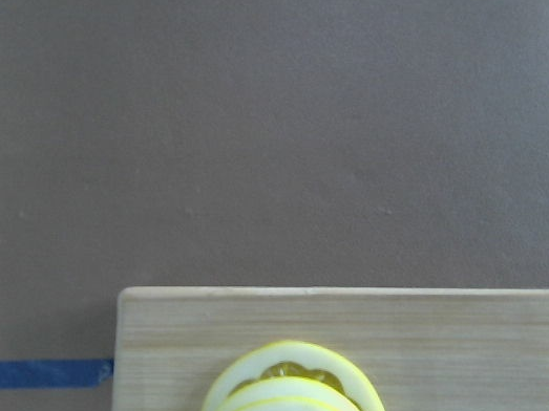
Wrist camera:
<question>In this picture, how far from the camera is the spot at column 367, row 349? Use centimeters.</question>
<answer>16.2</answer>
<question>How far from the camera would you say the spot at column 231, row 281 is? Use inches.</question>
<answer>7.2</answer>
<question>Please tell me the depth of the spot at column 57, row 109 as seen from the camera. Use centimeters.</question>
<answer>19.4</answer>
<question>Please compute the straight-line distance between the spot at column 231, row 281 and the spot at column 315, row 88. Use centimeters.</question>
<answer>8.4</answer>
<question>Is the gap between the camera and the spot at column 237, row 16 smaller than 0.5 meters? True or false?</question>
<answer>True</answer>
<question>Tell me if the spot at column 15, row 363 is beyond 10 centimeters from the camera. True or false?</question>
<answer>True</answer>
